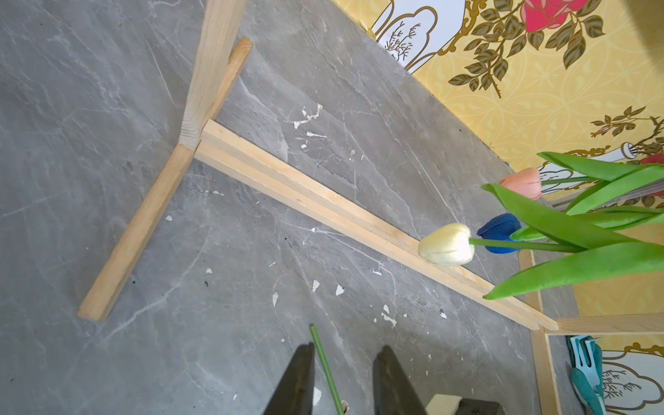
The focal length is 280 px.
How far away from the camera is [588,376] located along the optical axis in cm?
51.5

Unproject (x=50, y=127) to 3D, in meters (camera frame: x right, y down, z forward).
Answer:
(-0.197, -0.052, 0.197)

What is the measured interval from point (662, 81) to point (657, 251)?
59.2 cm

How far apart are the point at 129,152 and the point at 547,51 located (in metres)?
0.655

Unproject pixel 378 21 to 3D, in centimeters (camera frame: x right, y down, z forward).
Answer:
(8.7, -31.9, 49.8)

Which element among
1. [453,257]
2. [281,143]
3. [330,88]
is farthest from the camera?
[330,88]

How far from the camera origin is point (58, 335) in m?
0.169

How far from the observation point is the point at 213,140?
21.8 centimetres

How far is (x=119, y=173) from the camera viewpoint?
21.2 centimetres

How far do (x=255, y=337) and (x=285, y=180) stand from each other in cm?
12.6

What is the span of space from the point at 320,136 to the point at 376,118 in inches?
4.84

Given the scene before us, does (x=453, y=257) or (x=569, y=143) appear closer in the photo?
(x=453, y=257)

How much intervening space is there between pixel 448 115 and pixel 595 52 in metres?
0.258

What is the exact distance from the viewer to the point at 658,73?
481 millimetres

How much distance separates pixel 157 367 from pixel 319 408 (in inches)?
5.22

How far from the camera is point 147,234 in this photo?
0.194m

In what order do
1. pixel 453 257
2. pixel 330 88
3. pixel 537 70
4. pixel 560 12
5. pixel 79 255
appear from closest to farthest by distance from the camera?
pixel 79 255
pixel 453 257
pixel 330 88
pixel 560 12
pixel 537 70

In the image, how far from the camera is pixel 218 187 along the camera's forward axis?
25.1 centimetres

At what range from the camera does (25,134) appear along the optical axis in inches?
7.46

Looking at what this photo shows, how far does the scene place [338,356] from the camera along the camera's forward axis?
0.863ft

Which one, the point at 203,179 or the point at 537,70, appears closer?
the point at 203,179

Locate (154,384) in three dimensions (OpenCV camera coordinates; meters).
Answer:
(-0.117, 0.110, 0.186)
